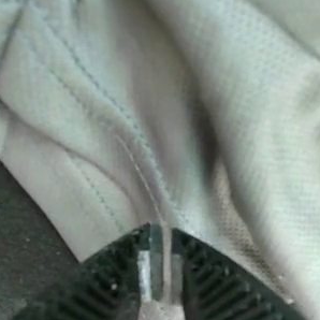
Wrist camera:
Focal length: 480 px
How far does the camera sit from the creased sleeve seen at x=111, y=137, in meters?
I'd say 0.129 meters.
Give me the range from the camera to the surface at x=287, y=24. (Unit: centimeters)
10.9 centimeters.
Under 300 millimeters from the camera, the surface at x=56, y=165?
Yep
